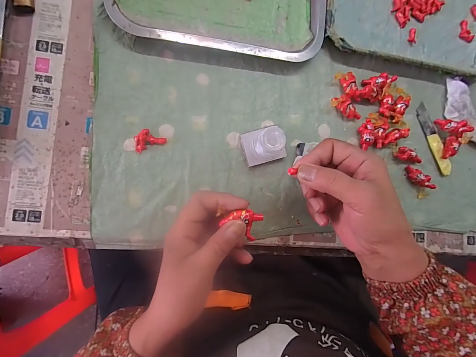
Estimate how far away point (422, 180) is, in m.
0.335
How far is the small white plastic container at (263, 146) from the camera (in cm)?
29.7
